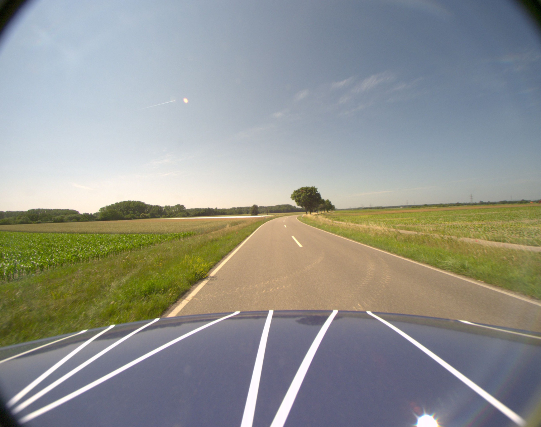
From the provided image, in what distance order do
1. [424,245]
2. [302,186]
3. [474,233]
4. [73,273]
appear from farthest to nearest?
[302,186] → [474,233] → [424,245] → [73,273]

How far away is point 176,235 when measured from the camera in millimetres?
20236

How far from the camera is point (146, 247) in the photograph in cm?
1372

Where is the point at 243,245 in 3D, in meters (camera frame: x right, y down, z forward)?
(-1.45, 1.58, 9.93)

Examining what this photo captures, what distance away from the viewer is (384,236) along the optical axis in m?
10.4

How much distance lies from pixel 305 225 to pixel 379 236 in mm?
13047

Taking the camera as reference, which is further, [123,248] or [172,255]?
[123,248]

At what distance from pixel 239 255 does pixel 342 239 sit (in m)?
6.93

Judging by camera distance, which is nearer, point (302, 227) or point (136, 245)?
point (136, 245)

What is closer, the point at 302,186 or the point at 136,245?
the point at 136,245

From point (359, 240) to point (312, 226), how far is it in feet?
39.3

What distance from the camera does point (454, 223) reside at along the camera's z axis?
28704mm

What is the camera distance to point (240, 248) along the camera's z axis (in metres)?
9.32

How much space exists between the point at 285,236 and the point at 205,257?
7547mm

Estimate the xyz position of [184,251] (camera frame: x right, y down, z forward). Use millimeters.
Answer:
(-4032, 1660, 8794)

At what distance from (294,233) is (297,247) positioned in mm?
5791

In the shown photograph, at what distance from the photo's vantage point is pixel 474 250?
698 centimetres

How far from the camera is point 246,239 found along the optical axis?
1235 centimetres

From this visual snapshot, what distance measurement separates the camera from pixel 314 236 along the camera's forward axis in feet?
44.5

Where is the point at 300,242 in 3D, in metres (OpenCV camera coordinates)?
(1.63, 1.51, 10.79)

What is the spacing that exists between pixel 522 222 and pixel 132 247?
43851mm

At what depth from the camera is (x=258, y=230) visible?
60.1 ft

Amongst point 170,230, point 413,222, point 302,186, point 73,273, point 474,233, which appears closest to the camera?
point 73,273
